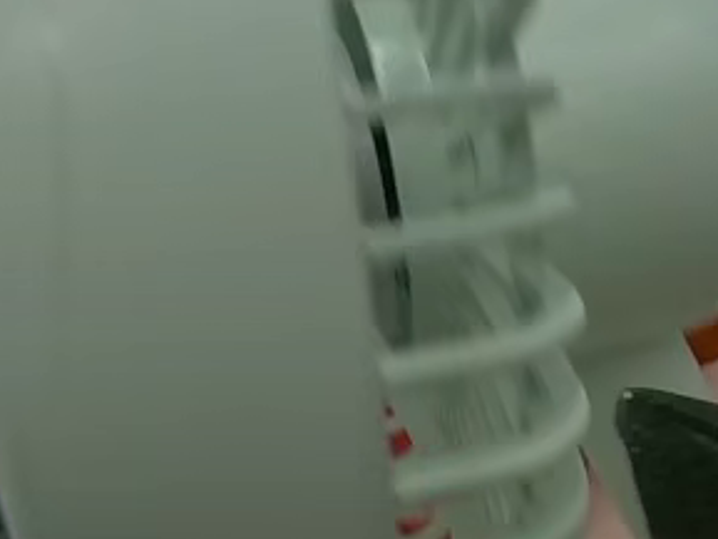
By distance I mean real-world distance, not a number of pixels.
- So how far is the spot at pixel 264,460 from the spot at pixel 8,23? Answer in a sentence.
- Measured point to point, the spot at pixel 264,460 and the spot at pixel 8,23 are 31 mm apart.
- distance camera the spot at pixel 259,28
Answer in a sentence.
- Along the camera's viewing axis, the spot at pixel 259,28 is 60 mm out.
- Estimate the camera's range to the spot at pixel 8,23. Answer in a sentence.
- The camera sees the spot at pixel 8,23 at a depth of 60 mm.
- From this vantage point, how far off is the spot at pixel 267,401? Answer in a sentence.
- The depth at the spot at pixel 267,401 is 60 mm.
- How far away from the viewer does the spot at pixel 155,480 sit? Answer in a sentence.
- The spot at pixel 155,480 lies at roughly 60 mm from the camera.
- Depth reading at the spot at pixel 11,535? Answer in a sentence.
- The distance from the camera to the spot at pixel 11,535 is 62 mm.
